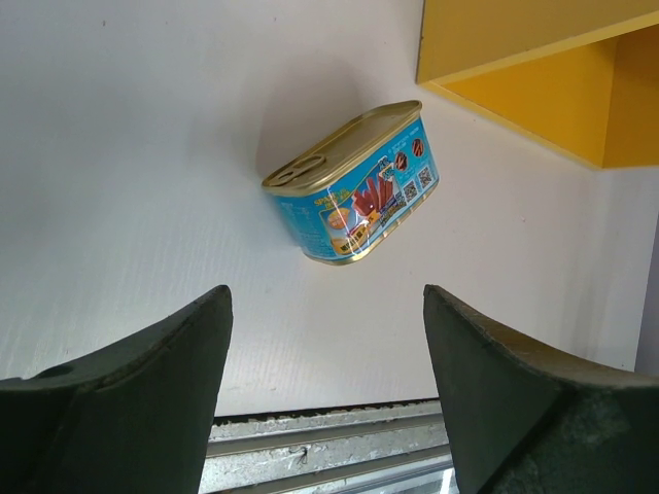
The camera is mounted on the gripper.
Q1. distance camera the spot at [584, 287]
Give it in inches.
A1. It's about 20.3 in away.

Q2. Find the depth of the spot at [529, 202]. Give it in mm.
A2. About 412 mm from the camera.

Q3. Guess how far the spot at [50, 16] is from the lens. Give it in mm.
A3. Roughly 163 mm.

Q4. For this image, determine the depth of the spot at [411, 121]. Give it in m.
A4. The spot at [411, 121] sits about 0.221 m away.

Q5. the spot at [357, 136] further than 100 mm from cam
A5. Yep

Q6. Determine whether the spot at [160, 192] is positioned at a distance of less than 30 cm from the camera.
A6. Yep

